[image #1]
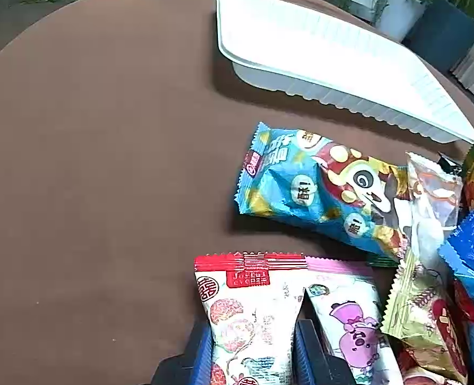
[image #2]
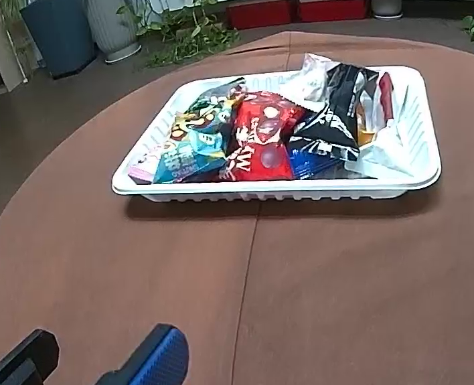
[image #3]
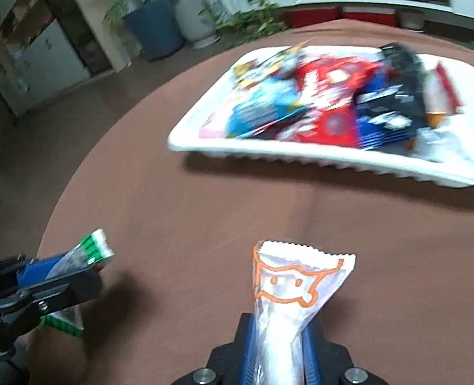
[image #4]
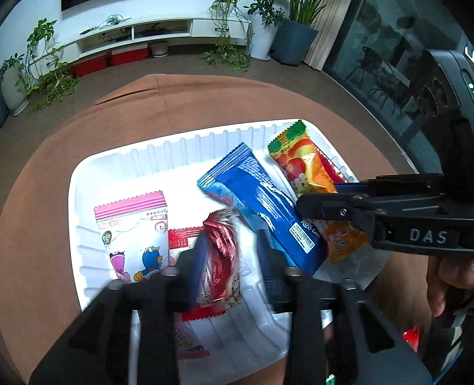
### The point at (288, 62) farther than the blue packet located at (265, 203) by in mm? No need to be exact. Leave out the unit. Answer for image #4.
1413

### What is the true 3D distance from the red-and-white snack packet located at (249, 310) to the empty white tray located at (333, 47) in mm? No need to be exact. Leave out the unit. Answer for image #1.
369

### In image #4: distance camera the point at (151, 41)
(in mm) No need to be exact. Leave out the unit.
1079

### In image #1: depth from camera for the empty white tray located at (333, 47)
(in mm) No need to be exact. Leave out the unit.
384

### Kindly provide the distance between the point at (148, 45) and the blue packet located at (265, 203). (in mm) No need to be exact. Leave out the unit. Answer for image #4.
1761

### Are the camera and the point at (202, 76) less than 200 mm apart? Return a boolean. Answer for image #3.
false

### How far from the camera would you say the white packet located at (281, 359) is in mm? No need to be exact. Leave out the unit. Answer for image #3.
83

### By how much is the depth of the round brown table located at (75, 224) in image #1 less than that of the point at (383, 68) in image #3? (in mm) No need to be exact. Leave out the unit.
46

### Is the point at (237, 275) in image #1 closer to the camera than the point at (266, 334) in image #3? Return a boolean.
false

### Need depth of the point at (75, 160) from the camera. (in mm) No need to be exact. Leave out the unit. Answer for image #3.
1646

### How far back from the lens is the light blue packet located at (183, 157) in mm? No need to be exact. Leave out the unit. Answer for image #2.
341

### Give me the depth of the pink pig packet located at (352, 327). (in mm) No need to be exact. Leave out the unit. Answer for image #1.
124

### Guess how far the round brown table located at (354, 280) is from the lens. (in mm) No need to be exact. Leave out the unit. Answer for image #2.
261

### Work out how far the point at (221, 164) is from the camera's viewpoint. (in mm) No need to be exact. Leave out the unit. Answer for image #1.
204

